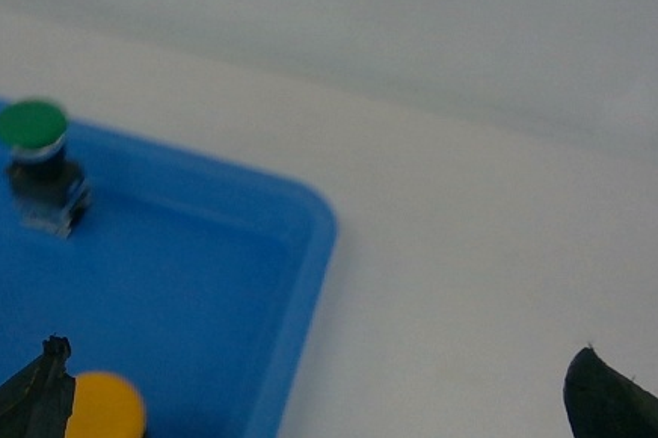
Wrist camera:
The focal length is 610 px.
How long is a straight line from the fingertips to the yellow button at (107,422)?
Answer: approximately 14.4cm
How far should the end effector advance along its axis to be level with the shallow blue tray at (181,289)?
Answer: approximately 20.7cm
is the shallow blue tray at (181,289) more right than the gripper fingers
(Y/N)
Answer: N
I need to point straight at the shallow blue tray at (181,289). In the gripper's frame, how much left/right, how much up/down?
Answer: left: 6.1cm, then down: 12.8cm
